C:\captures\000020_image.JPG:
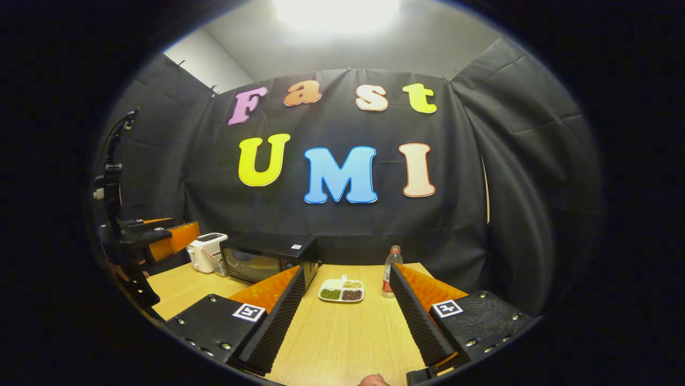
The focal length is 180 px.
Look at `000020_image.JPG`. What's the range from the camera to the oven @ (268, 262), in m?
0.481 meters
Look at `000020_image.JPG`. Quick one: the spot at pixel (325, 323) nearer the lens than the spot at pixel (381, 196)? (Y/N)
Y
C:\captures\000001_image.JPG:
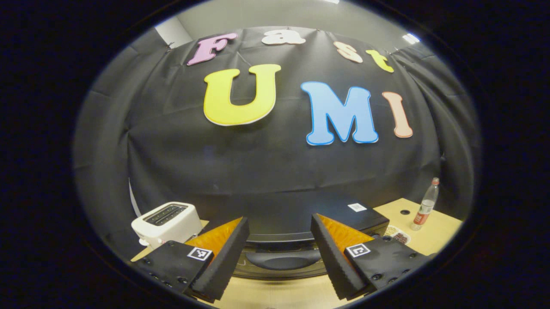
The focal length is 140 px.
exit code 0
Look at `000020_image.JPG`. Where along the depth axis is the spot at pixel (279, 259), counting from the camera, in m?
0.477 meters
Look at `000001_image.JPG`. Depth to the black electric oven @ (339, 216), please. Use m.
0.225 meters
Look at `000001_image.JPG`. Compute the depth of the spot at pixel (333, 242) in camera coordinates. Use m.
0.080 meters
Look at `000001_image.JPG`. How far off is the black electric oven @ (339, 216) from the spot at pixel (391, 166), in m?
0.526 meters
